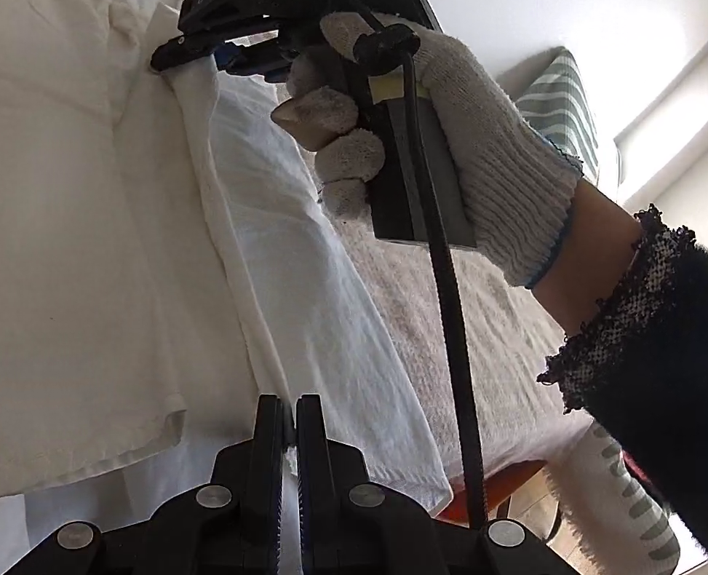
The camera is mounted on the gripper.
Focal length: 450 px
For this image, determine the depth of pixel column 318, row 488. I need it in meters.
0.082 m.
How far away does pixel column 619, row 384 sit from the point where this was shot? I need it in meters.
Roughly 0.168 m.
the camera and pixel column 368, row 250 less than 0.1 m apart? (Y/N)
N
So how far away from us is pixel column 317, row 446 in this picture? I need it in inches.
Depth: 3.7 in.
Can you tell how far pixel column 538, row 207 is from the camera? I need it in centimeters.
Around 17.1 cm.
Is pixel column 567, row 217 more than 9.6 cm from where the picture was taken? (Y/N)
Y
